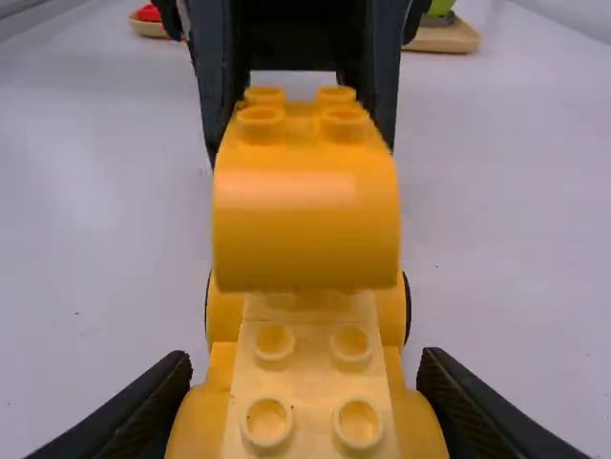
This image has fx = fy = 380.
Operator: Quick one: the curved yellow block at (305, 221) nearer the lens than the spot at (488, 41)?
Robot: yes
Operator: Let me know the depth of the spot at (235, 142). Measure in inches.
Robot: about 2.7in
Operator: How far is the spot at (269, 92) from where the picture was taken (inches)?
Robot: about 3.4in
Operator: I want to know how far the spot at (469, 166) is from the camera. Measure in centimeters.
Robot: about 21.3cm
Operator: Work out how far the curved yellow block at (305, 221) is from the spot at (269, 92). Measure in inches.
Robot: about 1.6in
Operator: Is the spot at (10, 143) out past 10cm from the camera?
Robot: yes
